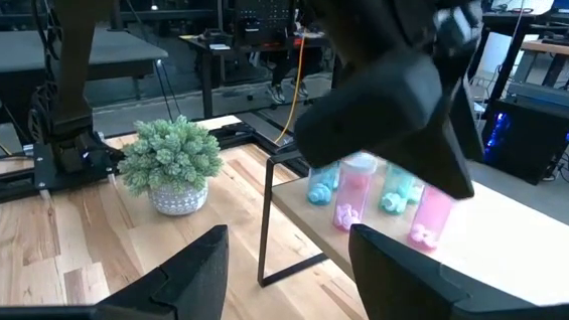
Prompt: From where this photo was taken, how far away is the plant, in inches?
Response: 17.3

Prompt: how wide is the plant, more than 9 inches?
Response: No.

